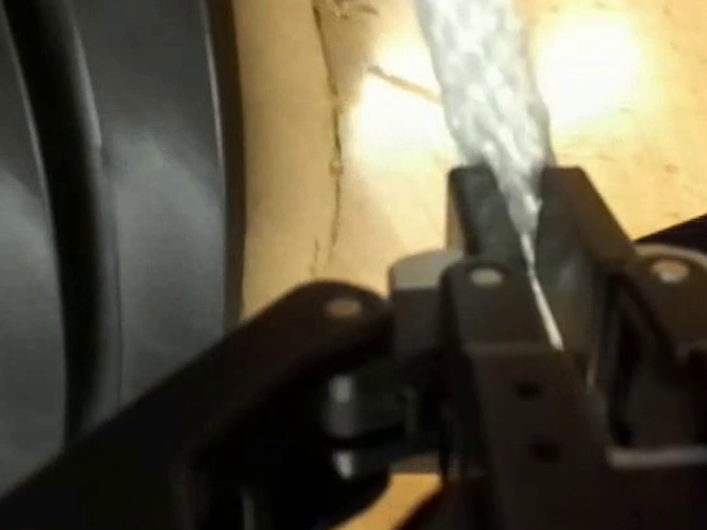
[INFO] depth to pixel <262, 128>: 20 cm
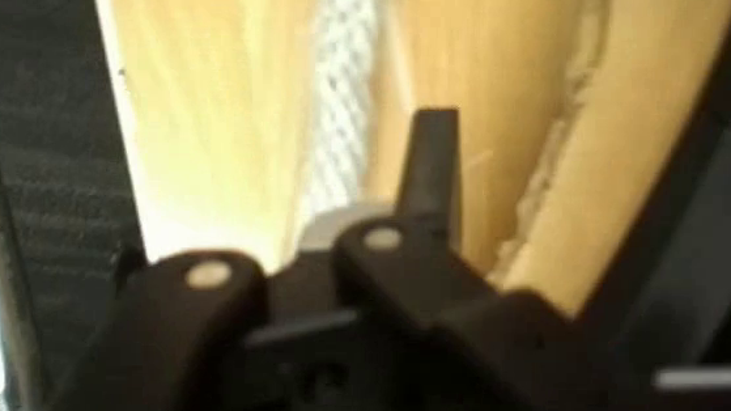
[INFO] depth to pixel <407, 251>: 12 cm
